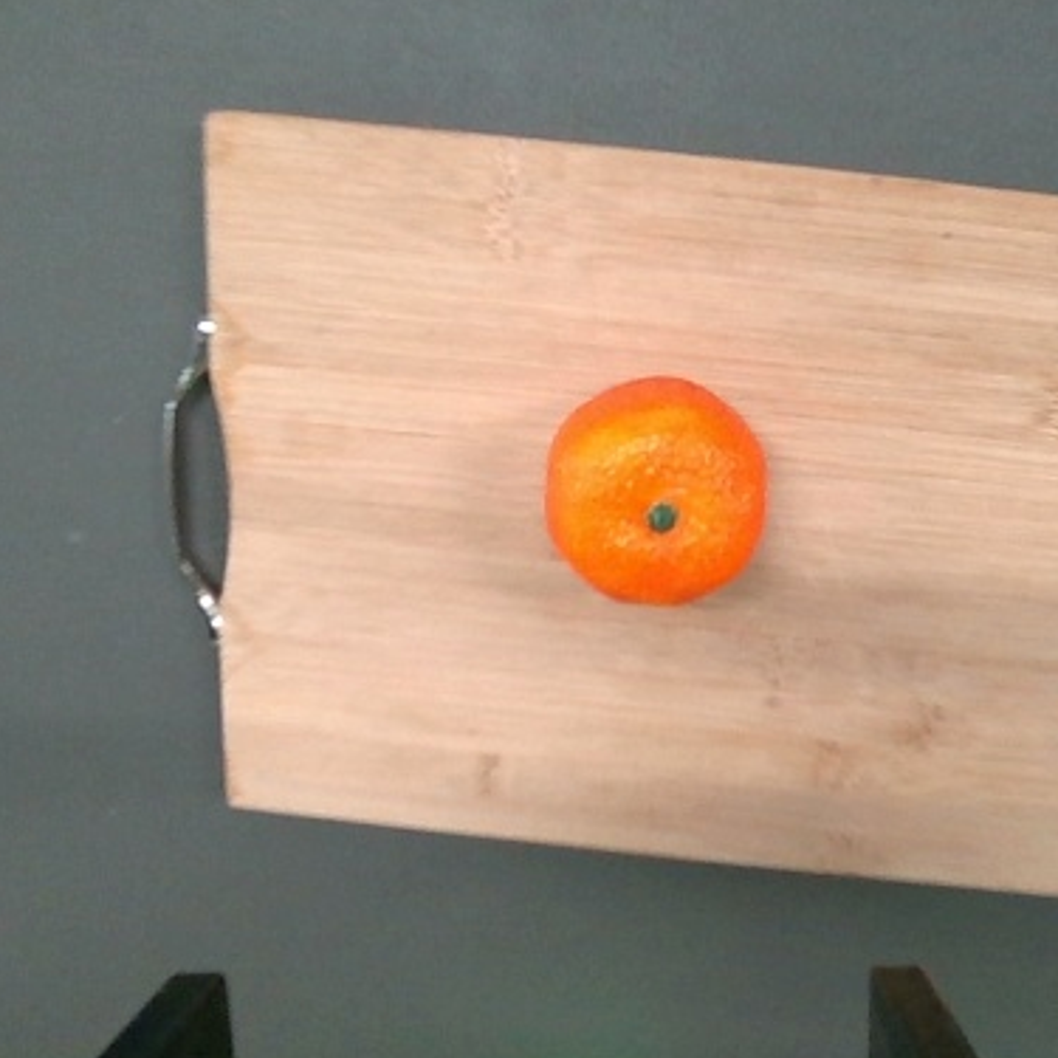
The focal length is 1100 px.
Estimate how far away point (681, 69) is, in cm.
32.8
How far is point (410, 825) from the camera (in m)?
0.41
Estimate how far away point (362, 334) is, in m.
0.35
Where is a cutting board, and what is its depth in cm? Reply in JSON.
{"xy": [839, 331], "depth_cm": 34.0}
